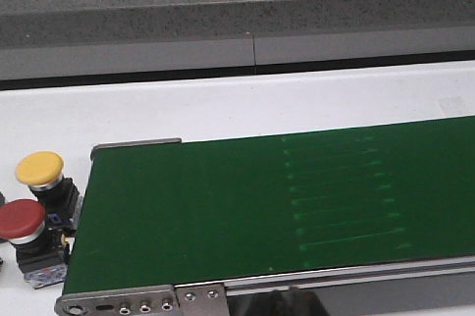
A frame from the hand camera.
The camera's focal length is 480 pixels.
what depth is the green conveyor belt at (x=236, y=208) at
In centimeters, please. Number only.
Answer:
37.6
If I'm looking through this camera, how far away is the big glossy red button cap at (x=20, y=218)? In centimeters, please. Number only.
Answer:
36.5
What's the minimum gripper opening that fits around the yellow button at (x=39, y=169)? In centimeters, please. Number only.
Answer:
3.7
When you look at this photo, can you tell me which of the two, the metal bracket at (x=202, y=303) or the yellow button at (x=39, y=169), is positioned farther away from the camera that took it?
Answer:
yellow button
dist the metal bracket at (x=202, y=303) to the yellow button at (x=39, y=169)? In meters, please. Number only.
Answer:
0.184
